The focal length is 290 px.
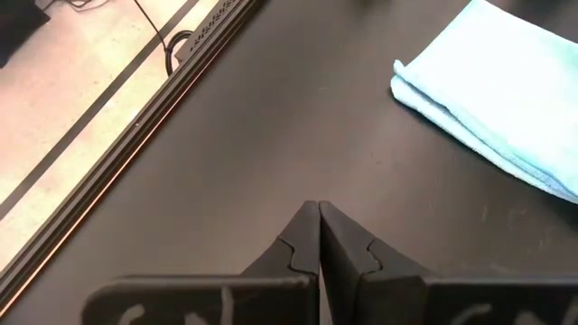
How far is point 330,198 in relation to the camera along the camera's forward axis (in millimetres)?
330

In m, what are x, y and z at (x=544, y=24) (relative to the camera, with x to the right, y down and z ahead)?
(0.322, -0.179, 0.369)

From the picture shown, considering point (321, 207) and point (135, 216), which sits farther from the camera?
point (135, 216)

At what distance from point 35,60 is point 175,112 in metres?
2.05

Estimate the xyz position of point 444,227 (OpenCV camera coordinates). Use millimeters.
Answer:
(159, 64, 300)

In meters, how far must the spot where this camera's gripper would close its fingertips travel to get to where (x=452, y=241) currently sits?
0.25

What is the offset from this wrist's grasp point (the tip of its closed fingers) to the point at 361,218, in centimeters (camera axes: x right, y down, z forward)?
(6.6, 3.8, 20.7)

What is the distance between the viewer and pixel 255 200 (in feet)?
1.12

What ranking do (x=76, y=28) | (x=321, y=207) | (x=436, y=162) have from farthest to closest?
(x=76, y=28)
(x=436, y=162)
(x=321, y=207)

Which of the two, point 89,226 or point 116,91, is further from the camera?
point 116,91

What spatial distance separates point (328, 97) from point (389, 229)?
18.0 centimetres

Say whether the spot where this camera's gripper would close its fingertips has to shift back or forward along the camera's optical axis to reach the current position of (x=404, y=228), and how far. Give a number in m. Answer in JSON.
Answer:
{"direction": "forward", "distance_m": 0.197}

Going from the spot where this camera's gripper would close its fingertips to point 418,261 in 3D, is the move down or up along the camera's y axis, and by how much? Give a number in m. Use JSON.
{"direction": "down", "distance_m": 0.078}

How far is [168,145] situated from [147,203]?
80mm

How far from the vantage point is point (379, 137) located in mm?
347

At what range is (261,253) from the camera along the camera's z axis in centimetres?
32.0

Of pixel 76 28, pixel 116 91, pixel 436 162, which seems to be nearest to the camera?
pixel 436 162

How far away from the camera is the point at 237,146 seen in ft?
1.22

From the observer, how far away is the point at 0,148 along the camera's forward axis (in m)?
1.56

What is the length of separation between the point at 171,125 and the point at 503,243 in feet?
1.36

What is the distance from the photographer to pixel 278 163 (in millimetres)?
355

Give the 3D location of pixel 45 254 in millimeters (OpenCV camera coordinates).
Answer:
(-300, 109, 353)

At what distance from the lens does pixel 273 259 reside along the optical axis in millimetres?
64

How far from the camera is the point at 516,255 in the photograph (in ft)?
0.92

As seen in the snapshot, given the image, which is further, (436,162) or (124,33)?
(124,33)

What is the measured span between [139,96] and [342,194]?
5.071ft

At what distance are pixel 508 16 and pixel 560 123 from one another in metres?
0.16
